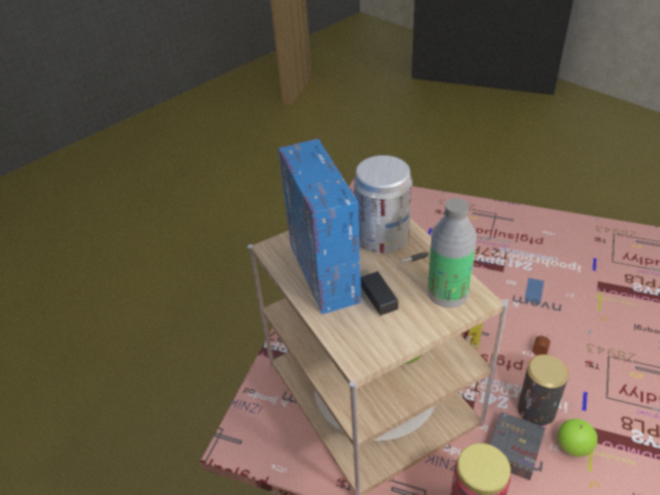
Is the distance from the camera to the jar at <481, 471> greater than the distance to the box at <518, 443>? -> No
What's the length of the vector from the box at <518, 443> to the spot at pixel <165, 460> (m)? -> 1.274 meters
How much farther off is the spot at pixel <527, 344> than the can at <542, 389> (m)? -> 0.204 meters
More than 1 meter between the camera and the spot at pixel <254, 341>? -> Yes
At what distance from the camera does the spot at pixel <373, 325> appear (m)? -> 0.879 meters
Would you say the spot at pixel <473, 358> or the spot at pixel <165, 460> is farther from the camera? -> The spot at pixel <165, 460>
